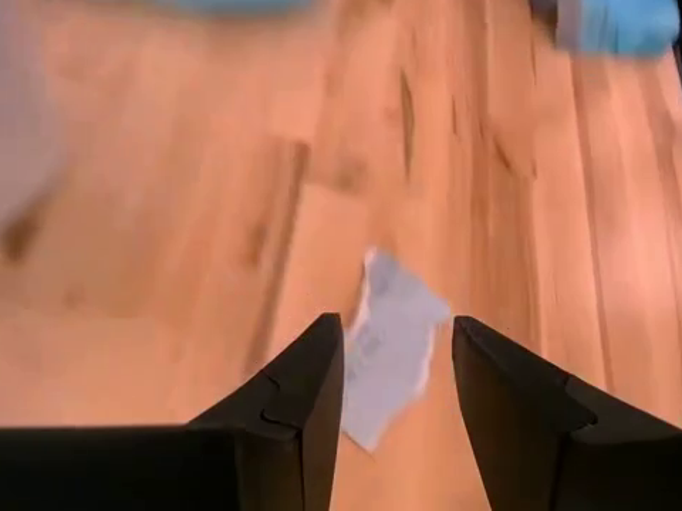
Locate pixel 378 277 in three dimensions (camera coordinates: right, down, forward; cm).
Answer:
(2.4, 1.4, 28.8)

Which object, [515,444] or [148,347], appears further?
[148,347]

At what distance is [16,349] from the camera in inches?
8.87

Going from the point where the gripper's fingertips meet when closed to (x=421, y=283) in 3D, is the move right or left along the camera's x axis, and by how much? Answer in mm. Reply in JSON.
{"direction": "right", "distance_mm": 36}

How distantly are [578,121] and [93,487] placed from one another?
1.464 ft

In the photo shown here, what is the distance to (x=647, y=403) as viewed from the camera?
0.296 m

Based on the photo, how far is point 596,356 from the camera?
0.990 ft

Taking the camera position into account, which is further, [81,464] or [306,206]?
[306,206]

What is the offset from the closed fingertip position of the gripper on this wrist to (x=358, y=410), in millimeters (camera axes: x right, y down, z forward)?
(-5, 65, 143)

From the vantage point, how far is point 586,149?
0.382 meters

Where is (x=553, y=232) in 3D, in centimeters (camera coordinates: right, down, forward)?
(15.9, -1.8, 33.7)

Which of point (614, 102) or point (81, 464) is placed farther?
point (614, 102)

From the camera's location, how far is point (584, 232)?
0.344m

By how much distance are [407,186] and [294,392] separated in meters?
0.267

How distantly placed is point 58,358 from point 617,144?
0.441 meters

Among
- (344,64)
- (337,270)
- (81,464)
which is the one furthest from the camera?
(344,64)

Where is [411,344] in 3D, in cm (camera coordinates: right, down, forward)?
(4.3, 5.3, 27.5)

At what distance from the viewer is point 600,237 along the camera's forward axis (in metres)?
0.345

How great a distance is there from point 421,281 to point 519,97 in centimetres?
20.6

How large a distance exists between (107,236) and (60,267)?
0.028 m

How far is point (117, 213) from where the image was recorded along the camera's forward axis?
0.868 ft

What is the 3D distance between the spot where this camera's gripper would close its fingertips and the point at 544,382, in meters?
0.042

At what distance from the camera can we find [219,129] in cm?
30.4

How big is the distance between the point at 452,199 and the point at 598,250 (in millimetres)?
122

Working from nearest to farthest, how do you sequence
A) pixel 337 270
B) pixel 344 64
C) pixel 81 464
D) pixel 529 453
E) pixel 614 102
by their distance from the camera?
pixel 81 464 → pixel 529 453 → pixel 337 270 → pixel 344 64 → pixel 614 102

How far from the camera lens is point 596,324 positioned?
1.025 ft

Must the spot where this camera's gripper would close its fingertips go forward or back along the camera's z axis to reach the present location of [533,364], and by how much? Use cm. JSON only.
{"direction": "back", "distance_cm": 3.2}
